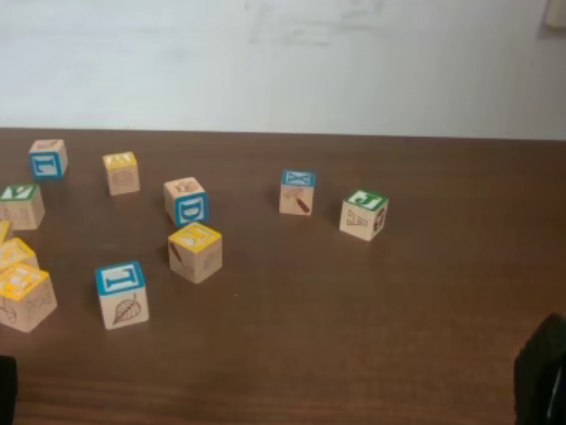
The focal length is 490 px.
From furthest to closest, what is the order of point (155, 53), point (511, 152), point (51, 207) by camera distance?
point (511, 152), point (155, 53), point (51, 207)

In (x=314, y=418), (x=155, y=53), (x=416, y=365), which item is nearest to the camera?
(x=314, y=418)

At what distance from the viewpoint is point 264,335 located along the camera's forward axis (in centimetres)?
33.2

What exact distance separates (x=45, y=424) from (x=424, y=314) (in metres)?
0.255

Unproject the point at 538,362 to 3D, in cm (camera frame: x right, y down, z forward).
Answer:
(4.6, 2.7, 9.4)

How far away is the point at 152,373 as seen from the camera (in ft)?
0.980

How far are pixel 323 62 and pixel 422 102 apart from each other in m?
0.137

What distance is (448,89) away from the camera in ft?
2.001

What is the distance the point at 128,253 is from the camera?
0.399 m

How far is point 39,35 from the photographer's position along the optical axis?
0.544 m

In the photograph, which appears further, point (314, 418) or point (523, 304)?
point (523, 304)

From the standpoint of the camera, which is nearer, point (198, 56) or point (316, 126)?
point (198, 56)

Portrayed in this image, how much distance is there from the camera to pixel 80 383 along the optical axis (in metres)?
0.288

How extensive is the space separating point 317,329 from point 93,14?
438 millimetres

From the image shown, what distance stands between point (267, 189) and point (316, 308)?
175 mm

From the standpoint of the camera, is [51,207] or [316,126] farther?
[316,126]

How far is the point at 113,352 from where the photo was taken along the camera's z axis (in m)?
0.311

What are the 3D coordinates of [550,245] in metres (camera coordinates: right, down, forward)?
(0.233, 0.028, 0.447)

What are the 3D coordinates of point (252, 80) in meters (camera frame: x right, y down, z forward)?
(-0.037, -0.162, 0.590)

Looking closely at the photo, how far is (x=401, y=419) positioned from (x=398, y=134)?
0.423 meters

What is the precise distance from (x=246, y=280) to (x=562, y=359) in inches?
11.85

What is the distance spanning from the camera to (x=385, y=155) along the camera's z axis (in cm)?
58.8

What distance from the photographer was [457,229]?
45.9 centimetres
